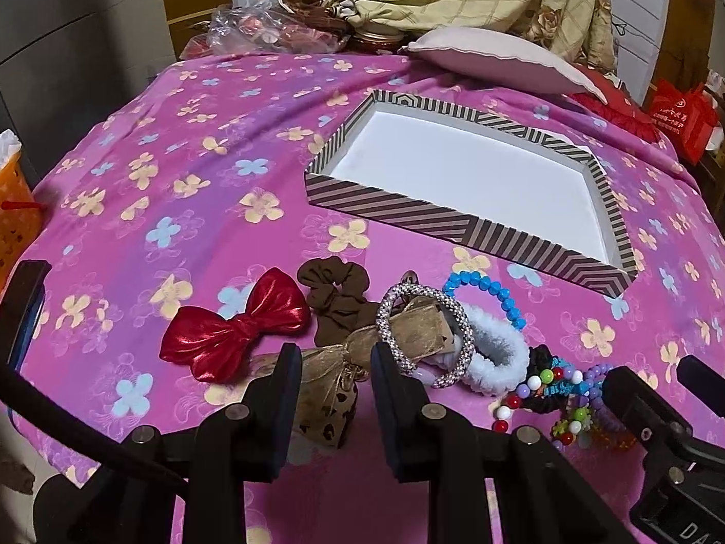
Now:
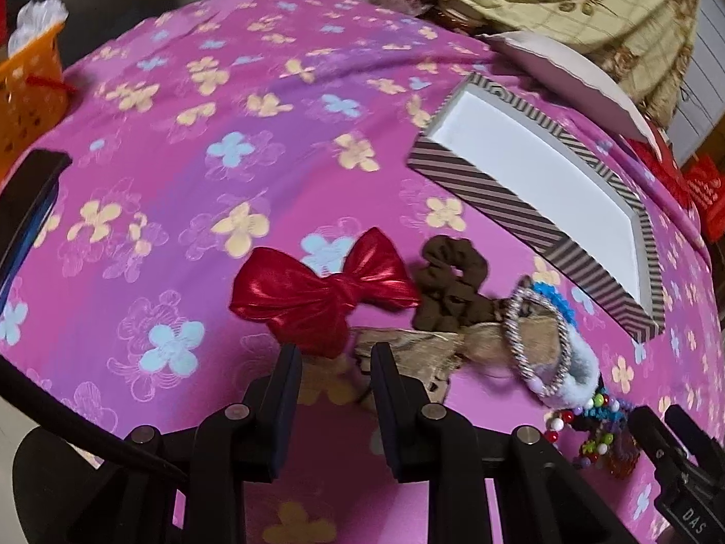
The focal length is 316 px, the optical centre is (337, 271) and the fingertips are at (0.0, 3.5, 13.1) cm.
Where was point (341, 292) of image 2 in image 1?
[238, 330]
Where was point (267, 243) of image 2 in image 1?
[189, 302]
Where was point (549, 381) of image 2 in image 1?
[450, 370]
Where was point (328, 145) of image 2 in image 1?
[235, 207]
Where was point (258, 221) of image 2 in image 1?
[183, 287]
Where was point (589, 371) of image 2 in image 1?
[512, 349]
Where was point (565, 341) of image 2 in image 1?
[464, 325]
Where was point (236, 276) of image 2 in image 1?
[165, 334]
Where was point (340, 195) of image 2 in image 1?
[249, 247]
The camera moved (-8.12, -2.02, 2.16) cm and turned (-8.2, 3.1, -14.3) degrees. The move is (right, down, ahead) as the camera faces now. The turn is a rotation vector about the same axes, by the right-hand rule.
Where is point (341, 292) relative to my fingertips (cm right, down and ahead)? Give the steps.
Match in image 1: (238, 330)
Lens distortion: small
With the camera's turn undone = (238, 330) rotated by (8.2, -3.1, 14.3) degrees = (214, 257)
Parallax in x = 214 - 341 = -127 px
Pixels from centre = 214 - 337 = -123 px
Depth = (focal length × move right - pixels from centre × move ahead) / parallax = (316 × (-8.12) - (-123) × 2.16) / (-127) = (-2565.92 - (-265.68)) / (-127) = -2300.24 / (-127) = 18.1 cm
Right of the camera = (x - centre x) × depth / focal length = (341 - 337) × 18.1 / 316 = 0.2 cm
Down from the camera = (y - centre y) × depth / focal length = (292 - 271) × 18.1 / 316 = 1.2 cm
Offset = (right, down, depth) - fingertips = (0.2, 1.2, 18.1) - (0.0, 3.5, 13.1) = (0.2, -2.3, 5.0) cm
Would the fingertips close on that exact spot? no
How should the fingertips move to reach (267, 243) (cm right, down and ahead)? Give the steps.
Match in image 1: (189, 302)
Lens distortion: too large to triangulate
Estimated depth ≈ 20.2 cm
Right of the camera = (x - centre x) × depth / focal length = (267 - 337) × 20.2 / 316 = -4.5 cm
Down from the camera = (y - centre y) × depth / focal length = (243 - 271) × 20.2 / 316 = -1.8 cm
Offset = (right, down, depth) - fingertips = (-4.5, -1.8, 20.2) - (0.0, 3.5, 13.1) = (-4.5, -5.3, 7.1) cm
Would the fingertips close on that exact spot? no
